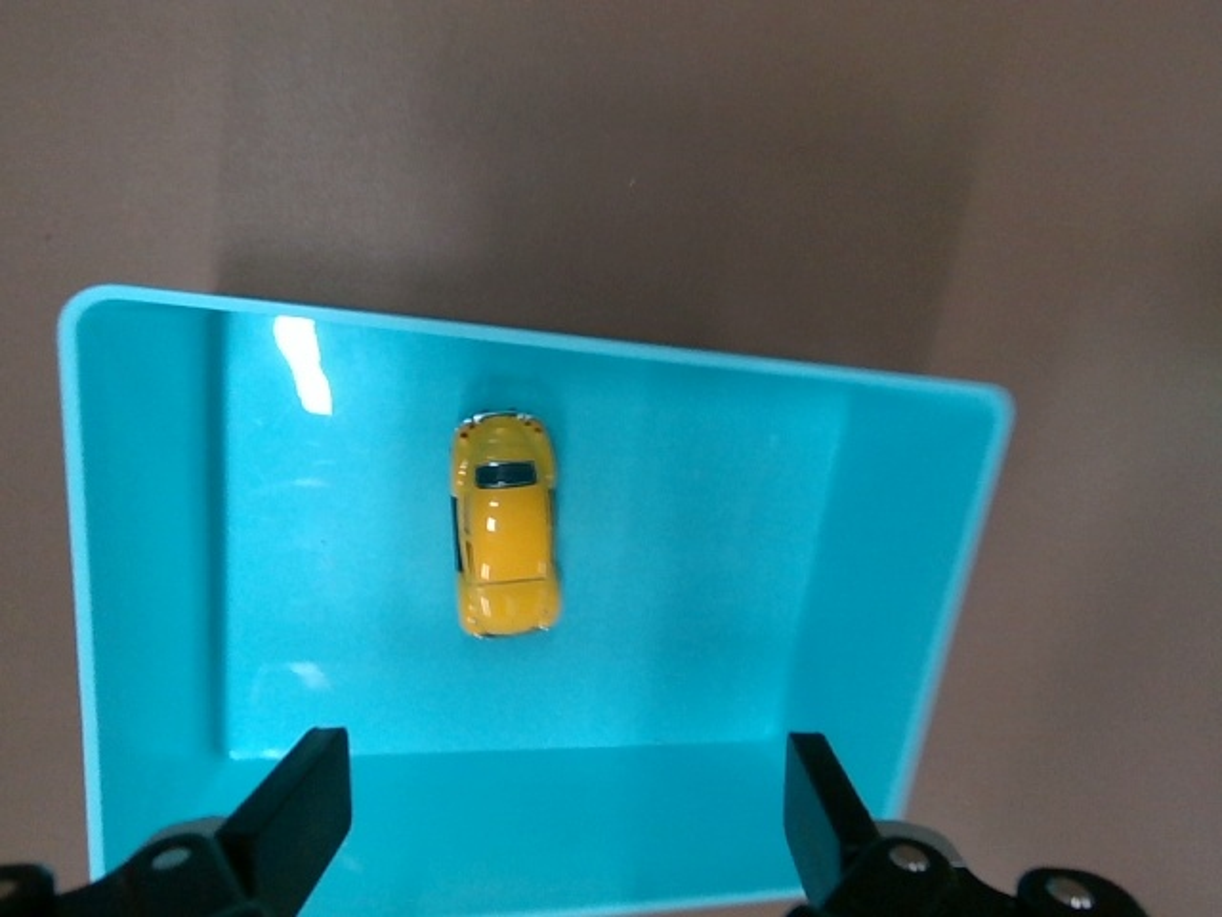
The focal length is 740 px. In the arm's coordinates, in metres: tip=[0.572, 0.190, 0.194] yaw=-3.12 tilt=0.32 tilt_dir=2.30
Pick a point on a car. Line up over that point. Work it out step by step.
Car: pixel (506, 526)
Where the gripper would land: (511, 496)
Offset right in the picture ≈ -0.003 m
Offset up in the picture ≈ -0.012 m
Picture right, in the arm's axes = (cos(yaw), sin(yaw)) = (cos(-3.12), sin(-3.12)) = (-1.000, -0.022)
Picture up, in the arm's axes = (-sin(yaw), cos(yaw)) = (0.022, -1.000)
Move = offset right * picture right + offset up * picture up = -0.003 * (-1.000, -0.022) + (-0.012) * (0.022, -1.000) = (0.003, 0.012) m
Goal = tip + move = (0.572, 0.190) + (0.003, 0.012) = (0.575, 0.202) m
Distance to move = sqrt(0.003^2 + 0.012^2) = 0.012 m
Lined up before moving (within 0.02 m)? 0.012 < 0.02, so yes
